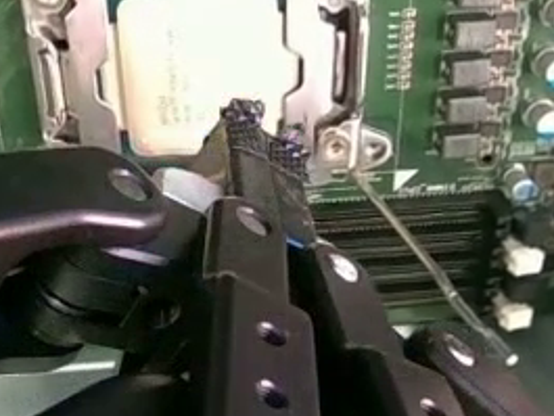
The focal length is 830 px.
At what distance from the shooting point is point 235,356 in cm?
8.4

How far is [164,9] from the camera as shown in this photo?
0.637ft

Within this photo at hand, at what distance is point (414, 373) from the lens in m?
0.102

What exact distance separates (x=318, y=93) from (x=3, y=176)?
12.5 cm

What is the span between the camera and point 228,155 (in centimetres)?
14.6

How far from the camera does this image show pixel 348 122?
0.220m

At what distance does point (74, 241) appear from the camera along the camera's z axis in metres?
0.100

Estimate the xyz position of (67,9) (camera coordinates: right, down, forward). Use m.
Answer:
(-0.050, -0.048, 0.195)

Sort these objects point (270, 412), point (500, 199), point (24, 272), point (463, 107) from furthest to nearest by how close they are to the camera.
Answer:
1. point (500, 199)
2. point (463, 107)
3. point (24, 272)
4. point (270, 412)

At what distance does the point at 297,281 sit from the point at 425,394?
3.0 cm

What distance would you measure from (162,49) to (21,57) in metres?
0.036

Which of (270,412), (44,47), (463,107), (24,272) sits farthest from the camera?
(463,107)

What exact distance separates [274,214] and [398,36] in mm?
99

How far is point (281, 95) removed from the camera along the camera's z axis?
0.695 ft

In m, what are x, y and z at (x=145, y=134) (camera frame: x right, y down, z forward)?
(-0.034, -0.019, 0.211)

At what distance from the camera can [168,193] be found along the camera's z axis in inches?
5.14

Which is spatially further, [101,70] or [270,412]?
[101,70]

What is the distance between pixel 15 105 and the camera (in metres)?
0.210

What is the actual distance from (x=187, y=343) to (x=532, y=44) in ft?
0.518

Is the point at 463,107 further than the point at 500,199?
No

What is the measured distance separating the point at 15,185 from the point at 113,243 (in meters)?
0.015

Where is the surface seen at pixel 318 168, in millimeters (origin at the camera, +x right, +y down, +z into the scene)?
(11, -11, 230)
